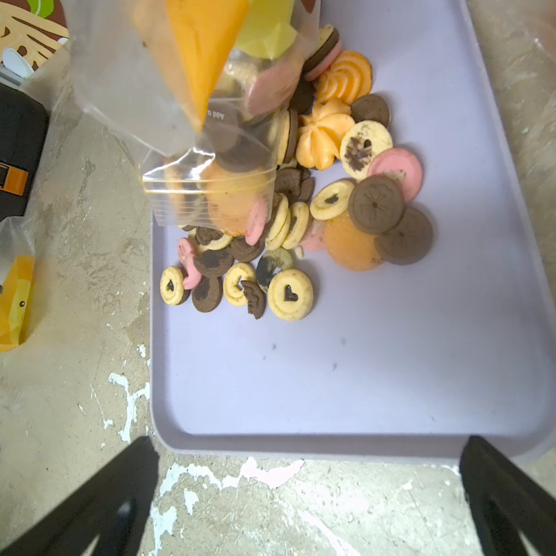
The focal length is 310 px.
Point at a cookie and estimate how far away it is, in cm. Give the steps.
Location: (345, 189)
Edge pixels: (314, 218), (353, 182)
Size in the image = √((353 - 314)² + (218 - 182)²) = 53 px
Actual size ≈ 3.0 cm
Depth = focal length · actual size / size in the image = 310 · 3.0 / 53 = 17.5 cm
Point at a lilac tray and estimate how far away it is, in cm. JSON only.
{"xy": [344, 375], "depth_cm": 18.2}
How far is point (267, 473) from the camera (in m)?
0.203
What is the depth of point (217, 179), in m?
0.159
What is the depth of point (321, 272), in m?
0.199
